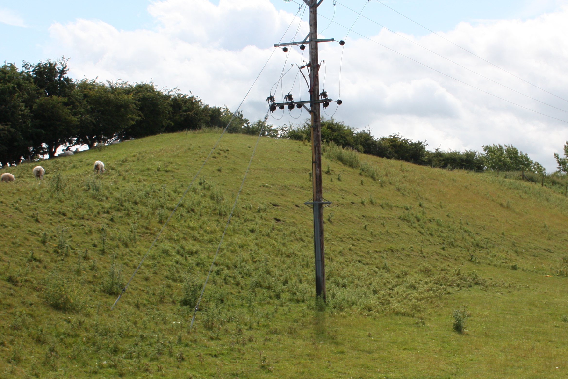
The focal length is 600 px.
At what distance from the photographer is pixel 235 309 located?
19.5 meters

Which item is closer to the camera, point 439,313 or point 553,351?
point 553,351

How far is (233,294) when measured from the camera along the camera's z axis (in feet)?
67.8

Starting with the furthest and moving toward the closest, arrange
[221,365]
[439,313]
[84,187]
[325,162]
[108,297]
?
[325,162]
[84,187]
[439,313]
[108,297]
[221,365]

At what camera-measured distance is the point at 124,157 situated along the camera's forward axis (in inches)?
1434

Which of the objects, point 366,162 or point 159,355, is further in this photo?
point 366,162

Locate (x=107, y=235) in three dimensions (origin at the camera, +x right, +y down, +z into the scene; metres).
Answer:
(-6.25, 1.68, 22.38)

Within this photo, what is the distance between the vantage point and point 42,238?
20162 millimetres

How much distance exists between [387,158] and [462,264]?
108ft

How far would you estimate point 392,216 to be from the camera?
35.7m

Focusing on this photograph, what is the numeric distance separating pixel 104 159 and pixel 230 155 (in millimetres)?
7400

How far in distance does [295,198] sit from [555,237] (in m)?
20.5

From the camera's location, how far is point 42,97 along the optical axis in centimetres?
4784

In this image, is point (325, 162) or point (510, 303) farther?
point (325, 162)

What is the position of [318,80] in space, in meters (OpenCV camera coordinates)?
(1.20, -3.64, 20.32)

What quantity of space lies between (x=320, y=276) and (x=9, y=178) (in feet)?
46.1

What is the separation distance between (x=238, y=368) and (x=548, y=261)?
87.1ft

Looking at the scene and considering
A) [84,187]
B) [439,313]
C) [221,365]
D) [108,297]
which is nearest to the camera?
[221,365]

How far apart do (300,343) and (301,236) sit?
1146cm

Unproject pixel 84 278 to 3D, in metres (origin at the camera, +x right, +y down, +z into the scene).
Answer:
(-5.89, 2.71, 18.61)

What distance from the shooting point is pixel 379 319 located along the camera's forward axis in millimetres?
20340

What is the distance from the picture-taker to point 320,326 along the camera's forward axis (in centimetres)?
1872

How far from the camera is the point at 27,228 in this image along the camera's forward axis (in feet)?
67.8
